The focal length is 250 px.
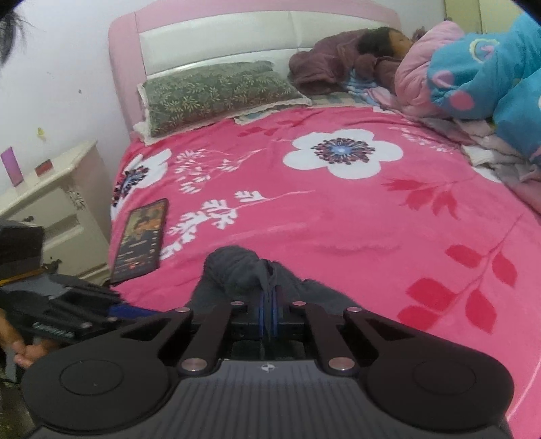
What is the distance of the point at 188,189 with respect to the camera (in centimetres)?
41.3

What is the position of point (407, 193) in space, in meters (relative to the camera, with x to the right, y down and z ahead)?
(0.211, -0.059, 0.342)

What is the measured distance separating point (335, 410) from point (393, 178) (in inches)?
16.12

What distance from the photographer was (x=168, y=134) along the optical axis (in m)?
0.641

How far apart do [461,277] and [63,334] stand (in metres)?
0.364

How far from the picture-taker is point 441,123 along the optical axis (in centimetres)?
50.3

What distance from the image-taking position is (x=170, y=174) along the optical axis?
1.535ft

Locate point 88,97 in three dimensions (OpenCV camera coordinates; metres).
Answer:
(-0.744, -0.555, 0.718)

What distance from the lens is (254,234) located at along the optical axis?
302 millimetres

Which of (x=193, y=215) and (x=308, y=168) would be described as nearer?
(x=193, y=215)

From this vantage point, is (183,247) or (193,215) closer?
(183,247)

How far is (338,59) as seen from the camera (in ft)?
2.379

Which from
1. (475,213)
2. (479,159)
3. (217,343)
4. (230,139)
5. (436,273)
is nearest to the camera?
(217,343)

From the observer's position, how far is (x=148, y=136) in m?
0.635

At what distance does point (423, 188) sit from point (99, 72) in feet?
3.765

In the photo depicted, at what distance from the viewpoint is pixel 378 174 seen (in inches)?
15.50

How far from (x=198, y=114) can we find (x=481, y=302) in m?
0.744

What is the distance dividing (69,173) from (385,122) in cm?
89.9

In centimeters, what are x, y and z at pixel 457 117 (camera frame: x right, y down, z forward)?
(44.3, -27.2, 42.5)

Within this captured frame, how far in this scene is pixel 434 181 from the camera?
36.1 centimetres

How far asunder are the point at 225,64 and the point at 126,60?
40.6 centimetres

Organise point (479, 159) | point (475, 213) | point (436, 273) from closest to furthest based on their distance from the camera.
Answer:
point (436, 273)
point (475, 213)
point (479, 159)

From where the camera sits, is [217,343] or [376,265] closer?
[217,343]
